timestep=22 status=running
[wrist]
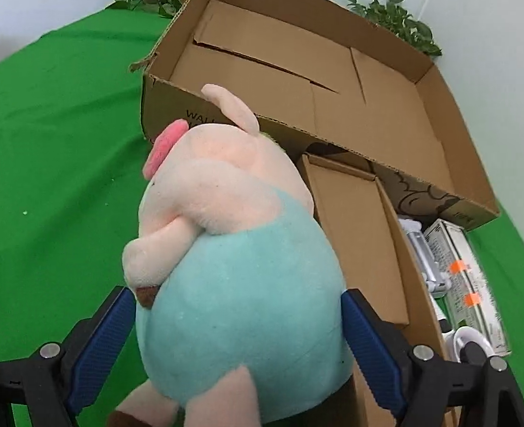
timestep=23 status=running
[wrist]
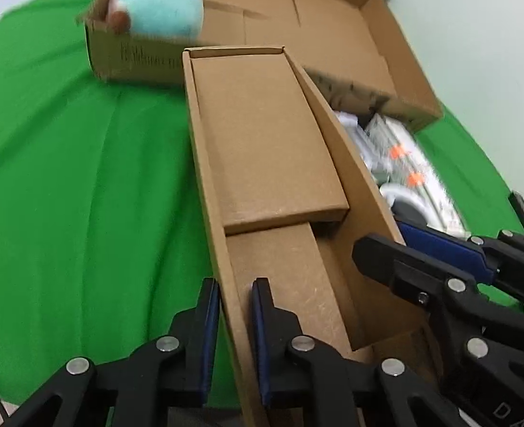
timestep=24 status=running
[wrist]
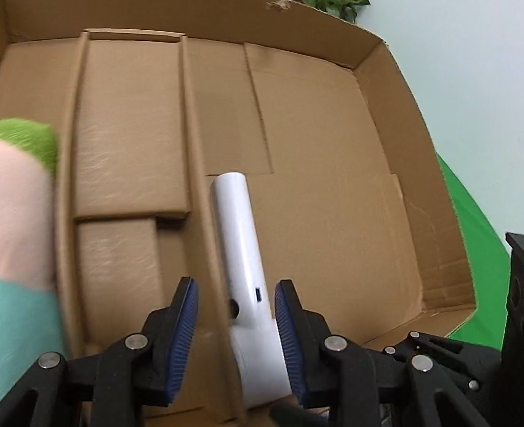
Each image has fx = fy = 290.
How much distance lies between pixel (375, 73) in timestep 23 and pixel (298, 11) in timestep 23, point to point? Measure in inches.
6.3 in
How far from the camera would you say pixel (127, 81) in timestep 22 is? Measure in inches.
12.0 in
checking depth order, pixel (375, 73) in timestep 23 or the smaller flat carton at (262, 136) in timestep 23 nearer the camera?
the smaller flat carton at (262, 136) in timestep 23
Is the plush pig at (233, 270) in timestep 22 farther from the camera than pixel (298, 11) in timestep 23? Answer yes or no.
no
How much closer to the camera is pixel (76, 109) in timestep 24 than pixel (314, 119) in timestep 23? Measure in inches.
1.6 in
